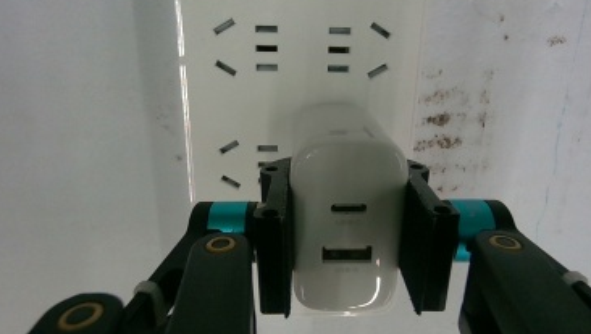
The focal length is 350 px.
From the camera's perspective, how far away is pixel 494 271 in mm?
61

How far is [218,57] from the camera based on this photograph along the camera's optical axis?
0.122 meters

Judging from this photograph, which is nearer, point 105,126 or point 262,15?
point 262,15

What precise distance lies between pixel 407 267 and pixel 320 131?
4.1cm

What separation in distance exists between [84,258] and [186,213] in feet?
0.187

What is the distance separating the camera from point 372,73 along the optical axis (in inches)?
4.93

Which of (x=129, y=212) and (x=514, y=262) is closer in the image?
(x=514, y=262)

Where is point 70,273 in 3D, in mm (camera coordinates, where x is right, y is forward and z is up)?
(-112, 177, -53)

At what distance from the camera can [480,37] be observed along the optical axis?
149 mm

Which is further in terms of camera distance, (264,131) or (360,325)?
(360,325)

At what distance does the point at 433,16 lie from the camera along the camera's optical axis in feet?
0.479

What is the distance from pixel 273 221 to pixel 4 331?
7.72 inches

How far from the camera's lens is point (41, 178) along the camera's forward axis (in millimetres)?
162

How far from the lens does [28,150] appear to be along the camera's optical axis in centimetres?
15.9

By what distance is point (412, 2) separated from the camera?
11.8 cm

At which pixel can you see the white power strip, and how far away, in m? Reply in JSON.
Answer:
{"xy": [302, 73], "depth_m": 0.124}

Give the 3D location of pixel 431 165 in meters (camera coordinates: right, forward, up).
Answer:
(0.065, 0.166, 0.001)

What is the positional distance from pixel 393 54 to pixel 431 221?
2.76 inches
